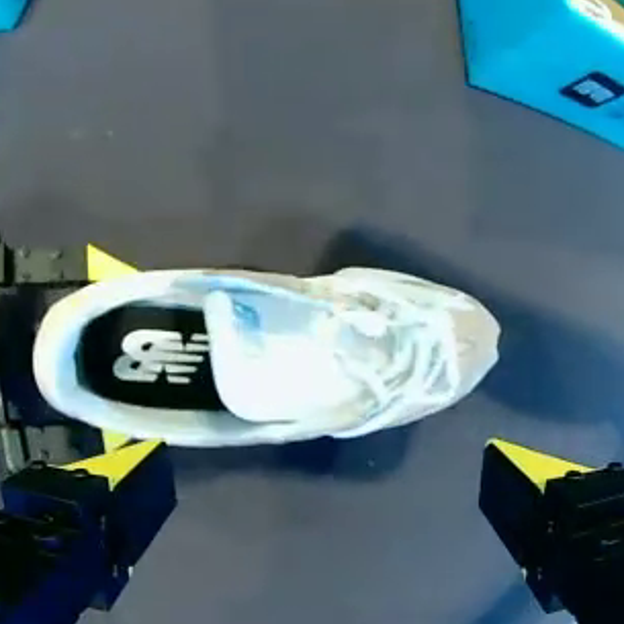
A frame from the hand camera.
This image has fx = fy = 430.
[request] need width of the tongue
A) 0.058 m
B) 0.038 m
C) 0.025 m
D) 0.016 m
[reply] A) 0.058 m
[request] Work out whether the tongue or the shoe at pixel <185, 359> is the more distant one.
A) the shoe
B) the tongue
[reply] A) the shoe
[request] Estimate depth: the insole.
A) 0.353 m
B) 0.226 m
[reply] B) 0.226 m
